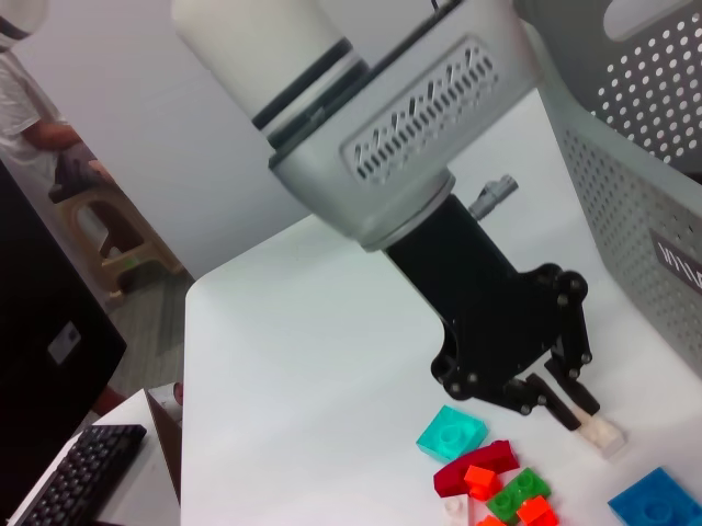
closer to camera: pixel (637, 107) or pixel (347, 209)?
Pixel (347, 209).

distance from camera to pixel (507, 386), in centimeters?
About 32.4 cm.

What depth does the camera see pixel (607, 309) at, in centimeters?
About 42.7 cm.

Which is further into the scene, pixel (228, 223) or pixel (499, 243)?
Pixel (228, 223).

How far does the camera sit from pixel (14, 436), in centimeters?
About 75.9 cm.

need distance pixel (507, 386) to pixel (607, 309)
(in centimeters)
About 13.8 cm.

